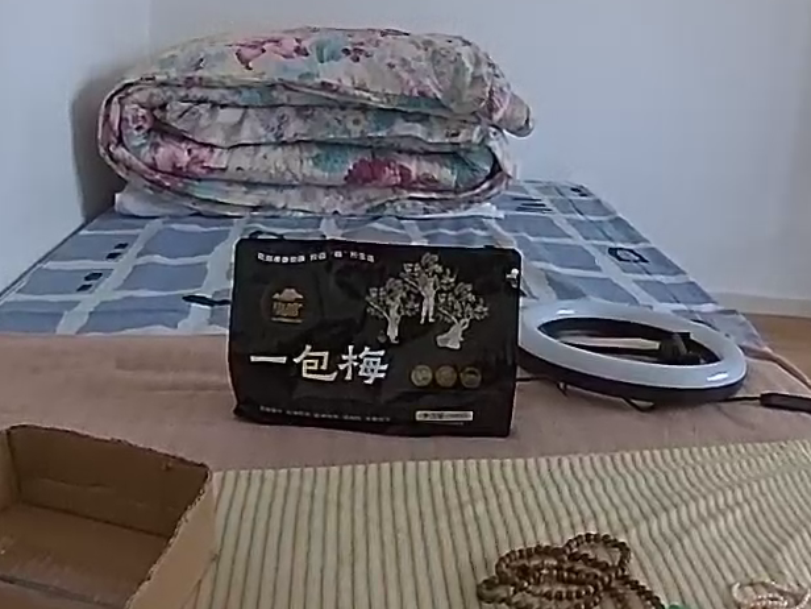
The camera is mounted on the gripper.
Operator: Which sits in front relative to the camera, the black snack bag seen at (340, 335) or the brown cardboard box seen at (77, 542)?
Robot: the brown cardboard box
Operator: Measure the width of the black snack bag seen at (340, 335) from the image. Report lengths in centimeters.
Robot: 15.4cm
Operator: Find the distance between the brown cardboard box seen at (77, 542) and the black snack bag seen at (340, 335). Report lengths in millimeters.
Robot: 277mm
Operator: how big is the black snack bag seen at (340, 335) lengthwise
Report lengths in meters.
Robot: 0.235m
